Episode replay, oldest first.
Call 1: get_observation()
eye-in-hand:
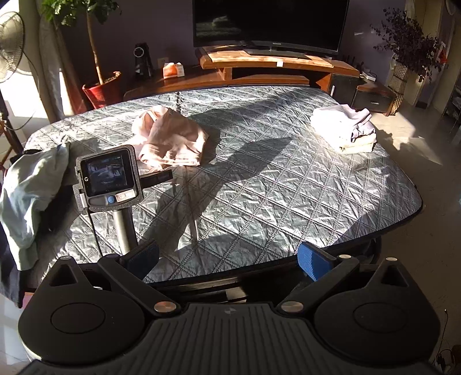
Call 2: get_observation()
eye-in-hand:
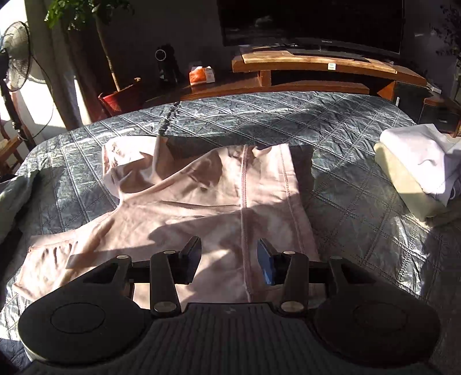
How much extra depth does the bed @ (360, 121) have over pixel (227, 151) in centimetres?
6.4
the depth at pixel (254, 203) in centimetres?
25.7
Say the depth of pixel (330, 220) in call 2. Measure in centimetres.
23.7
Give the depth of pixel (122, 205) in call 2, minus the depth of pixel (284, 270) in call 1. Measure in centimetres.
-8.7
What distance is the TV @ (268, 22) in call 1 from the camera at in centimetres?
102.2
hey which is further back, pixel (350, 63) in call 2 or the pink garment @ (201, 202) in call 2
pixel (350, 63) in call 2
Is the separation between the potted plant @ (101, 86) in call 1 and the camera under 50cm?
No.
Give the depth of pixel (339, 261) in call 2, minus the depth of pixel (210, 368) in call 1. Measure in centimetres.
4.7
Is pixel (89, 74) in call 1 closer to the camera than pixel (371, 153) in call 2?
No.
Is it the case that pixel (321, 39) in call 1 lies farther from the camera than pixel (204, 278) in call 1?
Yes.
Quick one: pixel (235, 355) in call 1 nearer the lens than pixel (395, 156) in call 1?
Yes.
